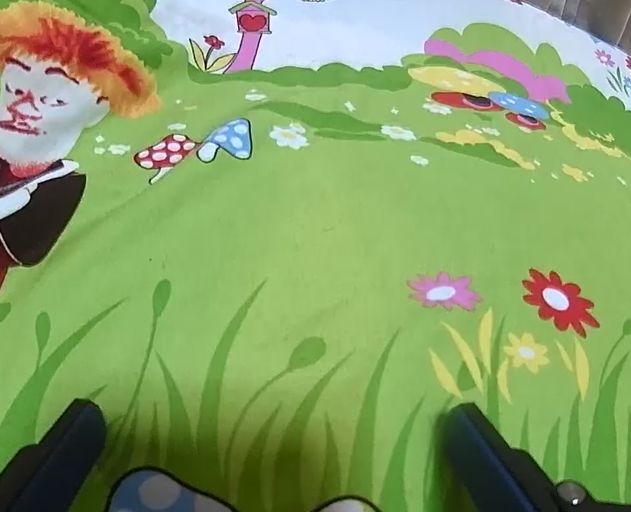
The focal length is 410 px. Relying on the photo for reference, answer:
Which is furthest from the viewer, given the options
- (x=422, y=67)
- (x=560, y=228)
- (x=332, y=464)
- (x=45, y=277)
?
(x=422, y=67)

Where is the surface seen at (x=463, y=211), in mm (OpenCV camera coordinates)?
(70, -22, 181)

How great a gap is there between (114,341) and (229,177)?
90 mm

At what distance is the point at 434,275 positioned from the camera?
0.152 meters

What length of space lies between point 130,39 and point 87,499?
0.850ft

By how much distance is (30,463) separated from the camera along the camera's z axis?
0.065 metres

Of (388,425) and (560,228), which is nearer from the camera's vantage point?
(388,425)

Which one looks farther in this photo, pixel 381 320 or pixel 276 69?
pixel 276 69

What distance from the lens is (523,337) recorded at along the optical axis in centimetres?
13.6

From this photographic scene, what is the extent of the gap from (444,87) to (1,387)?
0.324 meters

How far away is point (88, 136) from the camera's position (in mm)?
190

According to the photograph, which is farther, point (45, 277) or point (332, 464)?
point (45, 277)

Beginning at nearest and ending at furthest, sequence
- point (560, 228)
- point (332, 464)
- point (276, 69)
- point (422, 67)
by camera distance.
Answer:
1. point (332, 464)
2. point (560, 228)
3. point (276, 69)
4. point (422, 67)

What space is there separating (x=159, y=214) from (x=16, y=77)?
0.380 feet

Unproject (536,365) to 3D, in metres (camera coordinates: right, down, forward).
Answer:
(0.082, 0.038, 0.129)

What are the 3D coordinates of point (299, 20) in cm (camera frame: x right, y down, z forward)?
(-0.9, -20.9, 31.4)

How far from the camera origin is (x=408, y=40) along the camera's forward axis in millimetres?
326

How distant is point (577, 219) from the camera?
191mm

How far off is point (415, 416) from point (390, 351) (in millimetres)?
23

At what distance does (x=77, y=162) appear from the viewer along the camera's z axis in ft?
0.592

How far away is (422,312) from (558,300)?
6.7 cm

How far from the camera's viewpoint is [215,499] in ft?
0.302

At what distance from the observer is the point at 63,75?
174mm
